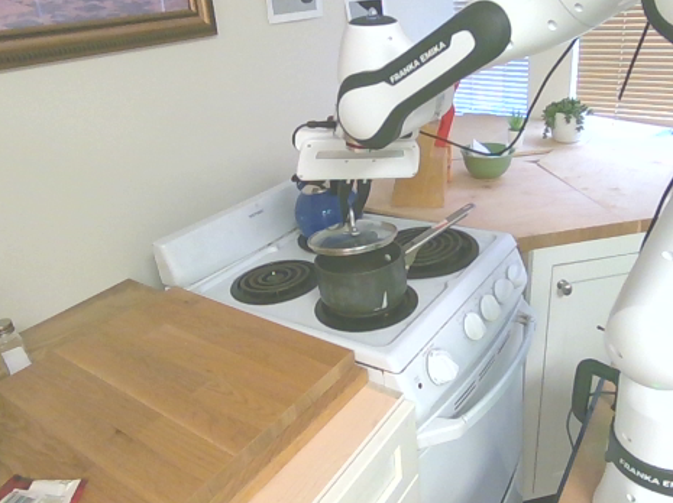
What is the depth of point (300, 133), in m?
0.885
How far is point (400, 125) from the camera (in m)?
0.710
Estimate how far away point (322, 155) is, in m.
0.901
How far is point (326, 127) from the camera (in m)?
0.885
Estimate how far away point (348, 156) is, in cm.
91.1
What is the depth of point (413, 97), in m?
0.677
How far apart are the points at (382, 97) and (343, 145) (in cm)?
20.6
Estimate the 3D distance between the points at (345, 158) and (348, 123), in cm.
17.6
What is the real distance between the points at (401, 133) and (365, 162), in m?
0.188
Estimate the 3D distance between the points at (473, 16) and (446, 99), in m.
0.181
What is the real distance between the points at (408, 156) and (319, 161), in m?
0.144
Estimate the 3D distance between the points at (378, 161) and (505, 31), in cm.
35.7
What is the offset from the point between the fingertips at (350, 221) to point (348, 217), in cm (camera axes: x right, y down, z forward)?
-0.5, -0.7, -2.1
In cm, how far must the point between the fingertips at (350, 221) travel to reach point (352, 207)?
4.0
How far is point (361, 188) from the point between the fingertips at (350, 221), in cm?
7.7
